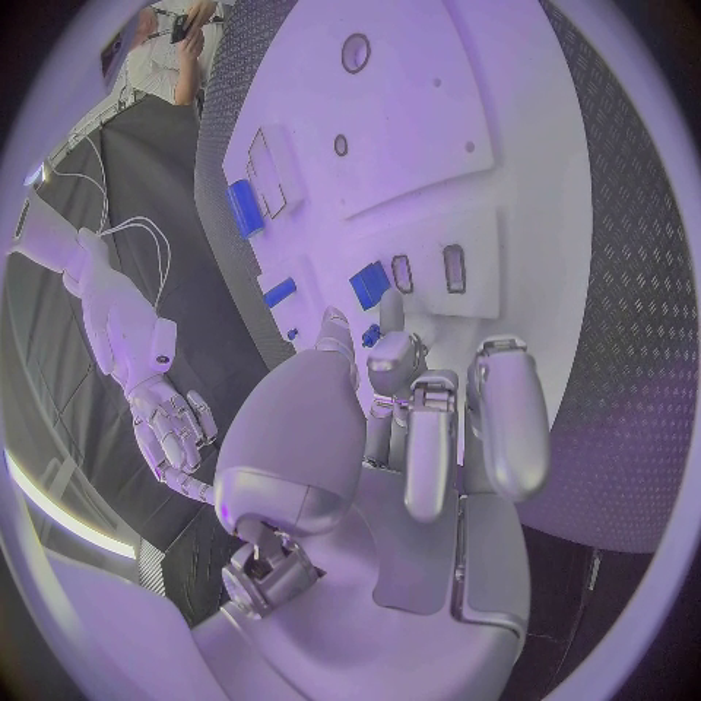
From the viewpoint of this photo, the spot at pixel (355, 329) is 19.6 cm away.
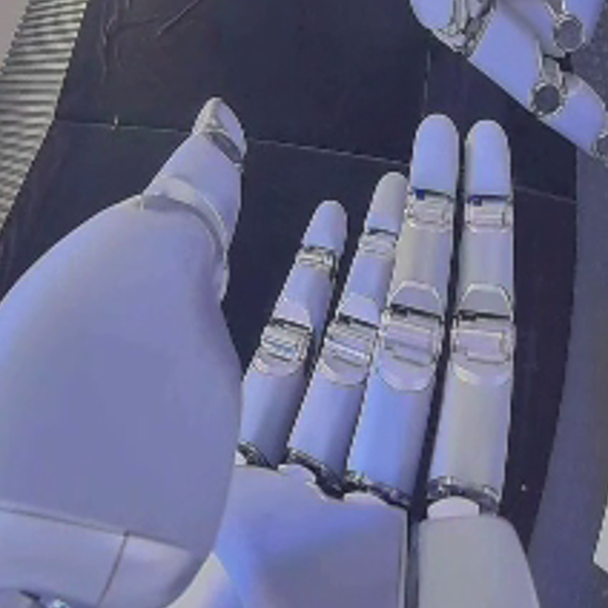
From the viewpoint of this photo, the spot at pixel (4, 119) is 100.8 cm away.
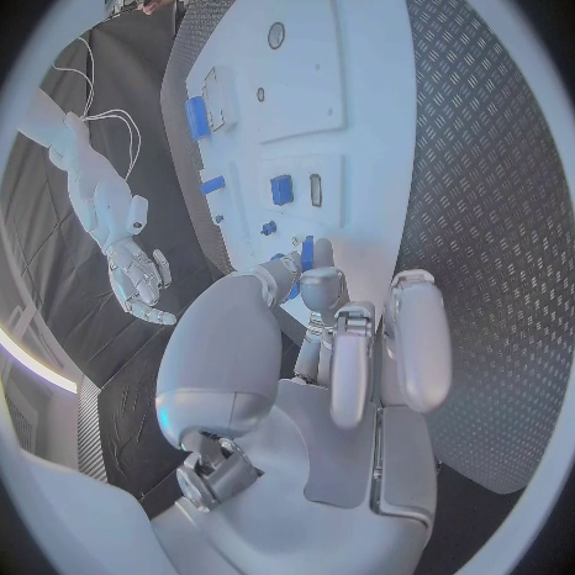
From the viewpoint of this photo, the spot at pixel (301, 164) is 13.6 cm away.
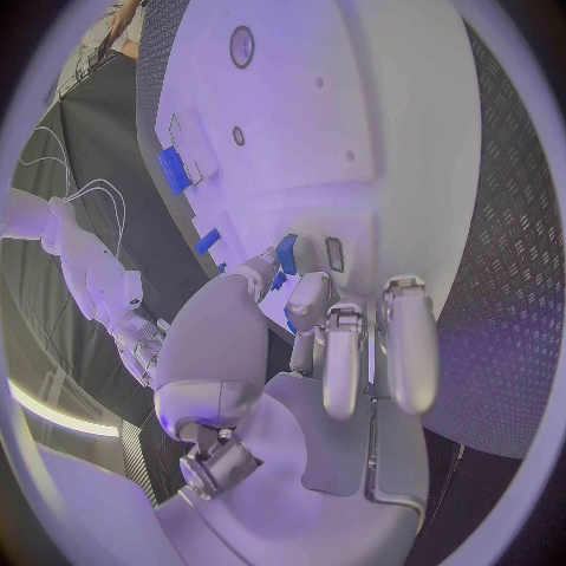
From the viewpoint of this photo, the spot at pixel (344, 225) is 8.9 cm away.
